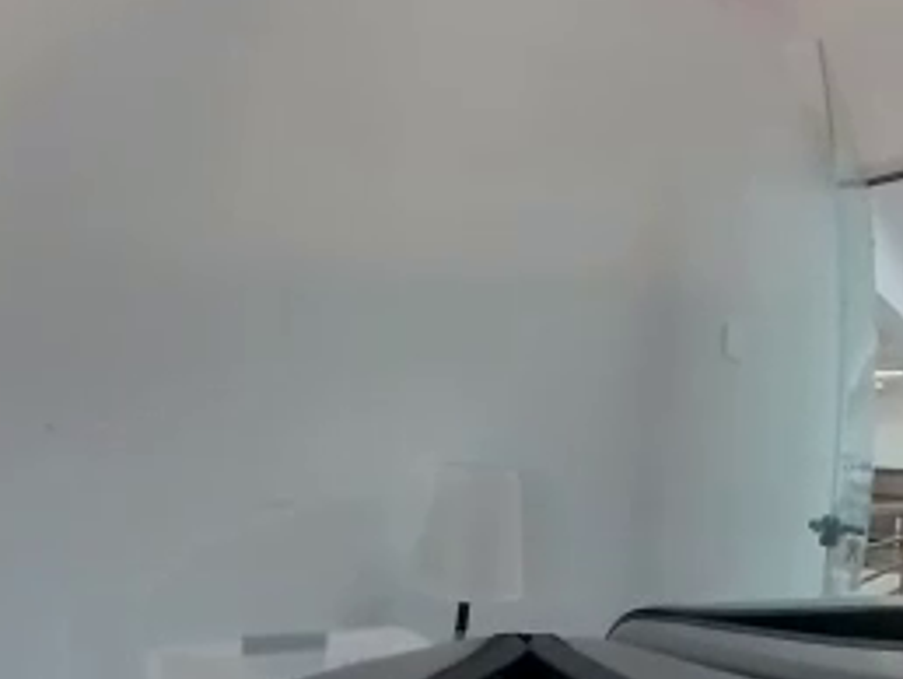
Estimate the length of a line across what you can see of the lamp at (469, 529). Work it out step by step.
Real size: about 17.8 cm
Opposite edges: (469, 467), (469, 603)
Apparent size = 603 - 467 = 136 px
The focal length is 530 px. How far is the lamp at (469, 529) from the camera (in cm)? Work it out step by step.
Distance from the camera = focal length * real size / apparent size = 530 * 17.8 / 136 = 69.4 cm
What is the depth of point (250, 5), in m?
0.633
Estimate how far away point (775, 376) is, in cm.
141.5
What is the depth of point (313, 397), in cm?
68.8
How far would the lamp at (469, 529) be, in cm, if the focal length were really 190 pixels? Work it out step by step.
Distance from the camera = focal length * real size / apparent size = 190 * 17.8 / 136 = 24.9 cm
